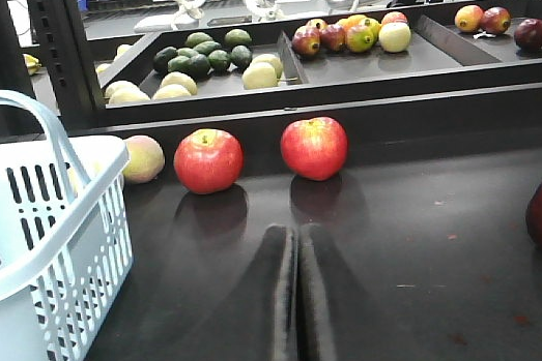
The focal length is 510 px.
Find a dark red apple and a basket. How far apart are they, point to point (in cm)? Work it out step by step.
Dark red apple: at (531, 34), depth ≈ 120.7 cm
Basket: at (50, 248), depth ≈ 38.2 cm
Difference in the image plane ≈ 80.2 cm
Depth difference = 120.7 − 38.2 = 82.5 cm
Distance = √(difference in the image plane² + depth difference²) = √(80.2² + 82.5²) = 115.1 cm
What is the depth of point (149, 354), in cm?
47.2
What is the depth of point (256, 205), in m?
0.71
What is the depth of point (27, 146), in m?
0.58
